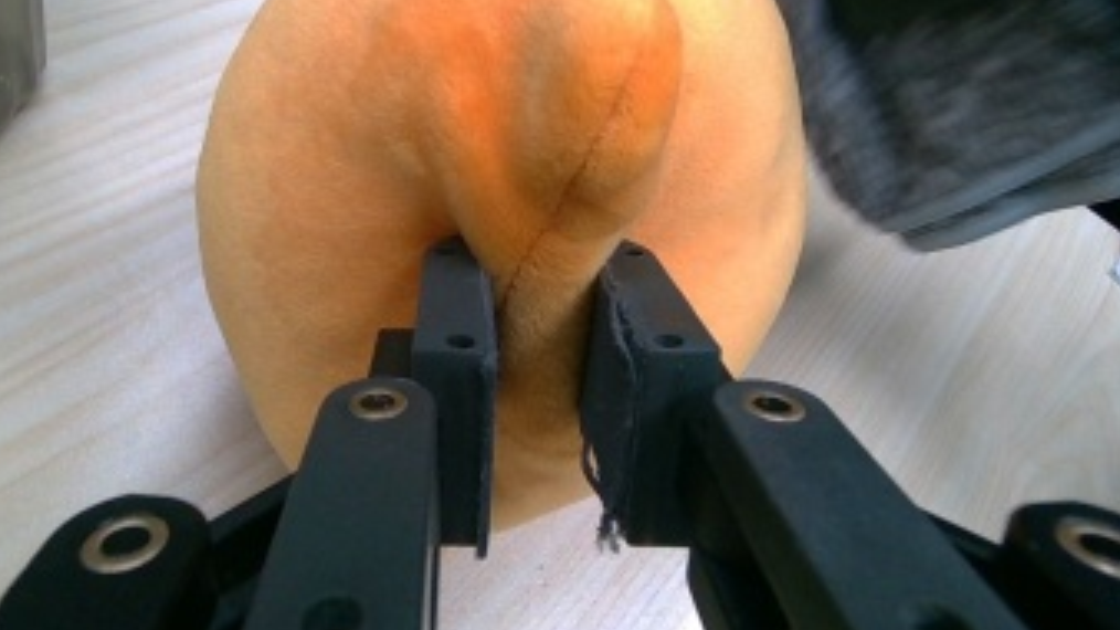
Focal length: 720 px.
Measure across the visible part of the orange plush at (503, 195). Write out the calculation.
Physical span ≈ 10.0 cm
Edge pixels: (200, 195), (803, 195)
Span in pixels = 803 − 200 = 603 px
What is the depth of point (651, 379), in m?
0.077
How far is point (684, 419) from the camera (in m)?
0.078
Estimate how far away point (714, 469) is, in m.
0.071
